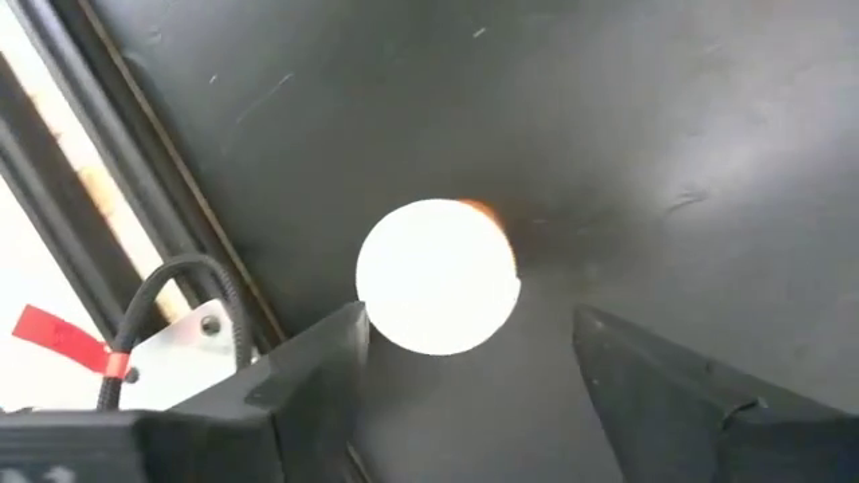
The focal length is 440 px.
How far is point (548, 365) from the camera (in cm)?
18.8
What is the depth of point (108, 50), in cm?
20.2
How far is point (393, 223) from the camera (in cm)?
12.0
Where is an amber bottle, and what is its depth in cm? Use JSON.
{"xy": [439, 277], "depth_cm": 11.9}
